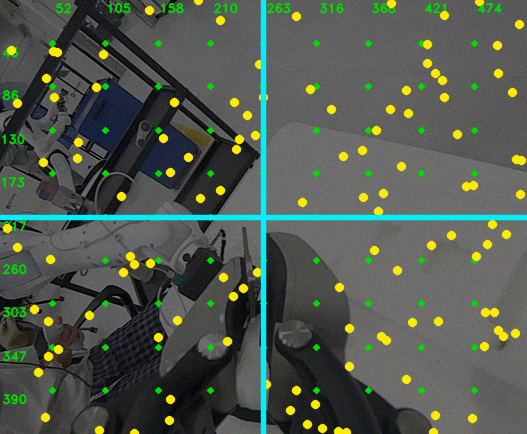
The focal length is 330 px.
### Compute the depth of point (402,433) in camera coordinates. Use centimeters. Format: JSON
{"estimate_cm": 6.2}

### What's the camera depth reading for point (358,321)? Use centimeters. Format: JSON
{"estimate_cm": 46.7}

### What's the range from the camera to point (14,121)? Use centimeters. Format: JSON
{"estimate_cm": 91.8}

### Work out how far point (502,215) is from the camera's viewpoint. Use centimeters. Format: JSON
{"estimate_cm": 38.7}

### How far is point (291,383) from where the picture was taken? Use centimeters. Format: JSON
{"estimate_cm": 7.9}

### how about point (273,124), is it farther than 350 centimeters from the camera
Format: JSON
{"estimate": false}

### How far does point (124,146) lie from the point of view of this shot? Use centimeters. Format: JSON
{"estimate_cm": 129.9}

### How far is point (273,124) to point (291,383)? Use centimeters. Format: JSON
{"estimate_cm": 203.5}

